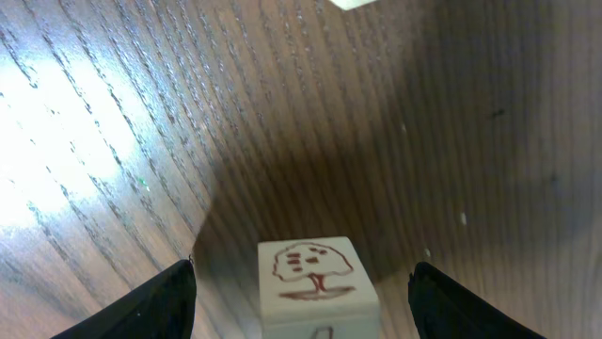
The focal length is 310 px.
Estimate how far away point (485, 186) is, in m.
0.105
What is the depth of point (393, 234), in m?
0.106
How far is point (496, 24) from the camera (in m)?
0.084
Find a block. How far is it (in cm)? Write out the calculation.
Pixel: (318, 298)
Endpoints: (260, 288), (373, 288)
Apparent size = 373 − 260 = 113 px
Real size ≈ 2.9 cm
Depth = focal length × real size / apparent size = 310 × 2.9 / 113 = 8.0 cm
